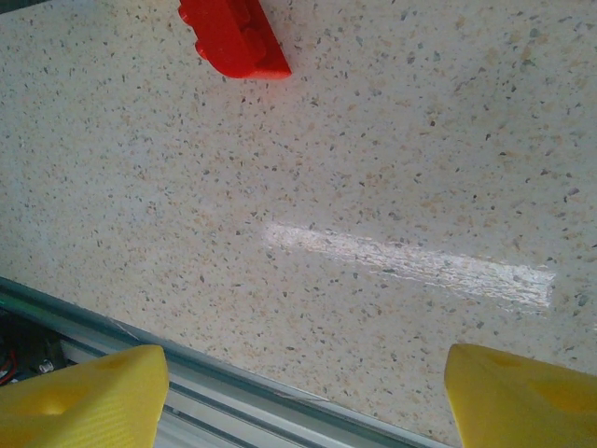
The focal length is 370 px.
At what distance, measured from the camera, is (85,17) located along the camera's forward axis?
21.5cm

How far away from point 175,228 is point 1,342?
290mm

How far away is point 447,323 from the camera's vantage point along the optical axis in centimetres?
17.7

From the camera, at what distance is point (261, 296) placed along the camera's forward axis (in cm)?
22.4

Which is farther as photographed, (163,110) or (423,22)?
(163,110)

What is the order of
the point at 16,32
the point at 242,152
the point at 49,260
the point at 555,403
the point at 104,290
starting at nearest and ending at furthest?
the point at 555,403 → the point at 242,152 → the point at 16,32 → the point at 104,290 → the point at 49,260

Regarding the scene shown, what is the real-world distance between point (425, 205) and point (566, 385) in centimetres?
10.3

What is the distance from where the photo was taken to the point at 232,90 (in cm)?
18.8

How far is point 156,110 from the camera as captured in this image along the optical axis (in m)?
0.214

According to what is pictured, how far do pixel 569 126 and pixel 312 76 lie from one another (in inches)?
4.13

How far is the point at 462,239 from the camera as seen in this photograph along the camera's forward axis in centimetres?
16.2

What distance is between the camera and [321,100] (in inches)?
6.68

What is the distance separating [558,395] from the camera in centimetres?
7.0

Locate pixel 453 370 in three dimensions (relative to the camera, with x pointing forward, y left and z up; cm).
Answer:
(8.9, -3.8, -3.5)

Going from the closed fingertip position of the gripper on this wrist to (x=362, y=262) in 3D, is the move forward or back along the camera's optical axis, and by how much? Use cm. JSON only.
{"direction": "forward", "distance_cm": 9.4}

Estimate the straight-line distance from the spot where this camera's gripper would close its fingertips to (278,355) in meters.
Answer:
0.148

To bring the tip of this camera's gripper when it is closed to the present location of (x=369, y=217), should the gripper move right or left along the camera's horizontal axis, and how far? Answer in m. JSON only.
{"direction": "right", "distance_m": 0.033}

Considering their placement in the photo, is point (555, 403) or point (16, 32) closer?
point (555, 403)

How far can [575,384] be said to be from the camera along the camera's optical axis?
0.069m

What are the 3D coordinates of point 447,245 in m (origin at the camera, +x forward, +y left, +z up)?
(0.165, -0.067, -0.008)

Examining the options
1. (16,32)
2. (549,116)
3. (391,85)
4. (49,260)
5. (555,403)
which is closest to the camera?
(555,403)

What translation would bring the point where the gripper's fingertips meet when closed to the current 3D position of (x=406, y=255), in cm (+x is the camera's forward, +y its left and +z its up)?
(8.2, -5.0, 2.1)

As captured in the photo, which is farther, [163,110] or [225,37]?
[163,110]

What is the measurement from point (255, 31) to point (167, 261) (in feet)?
0.527

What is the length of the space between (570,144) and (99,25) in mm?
248

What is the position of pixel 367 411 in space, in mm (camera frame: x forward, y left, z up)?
(215, -40, -109)

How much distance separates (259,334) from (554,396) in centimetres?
18.5
